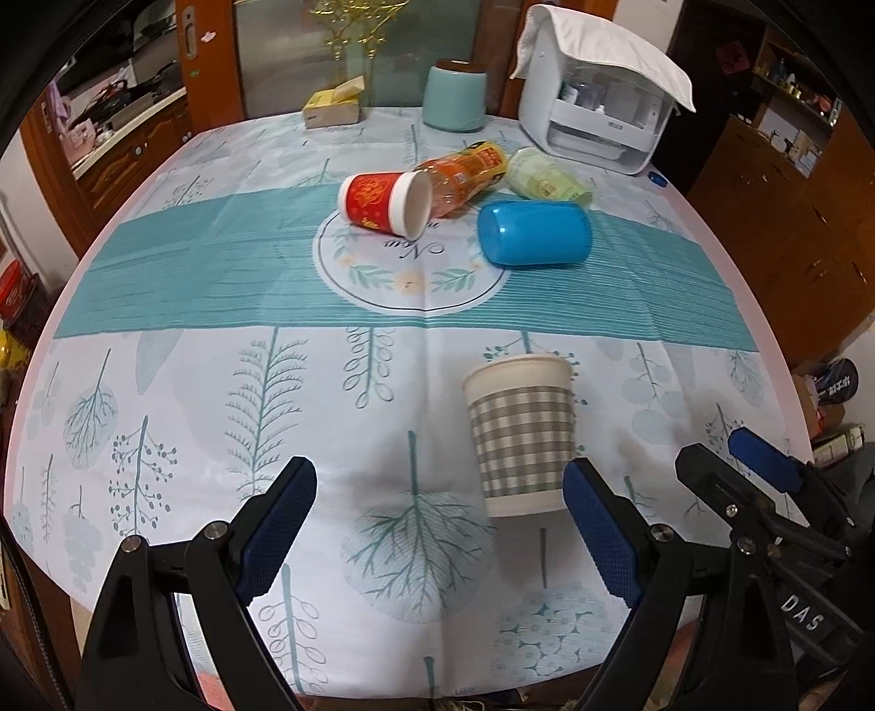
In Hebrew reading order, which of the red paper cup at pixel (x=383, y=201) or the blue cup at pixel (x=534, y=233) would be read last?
the red paper cup
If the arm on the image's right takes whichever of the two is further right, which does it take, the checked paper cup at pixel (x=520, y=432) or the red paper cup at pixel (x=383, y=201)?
the checked paper cup
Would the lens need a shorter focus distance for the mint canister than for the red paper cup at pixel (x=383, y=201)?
no
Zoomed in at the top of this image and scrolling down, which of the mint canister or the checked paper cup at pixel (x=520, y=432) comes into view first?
the mint canister
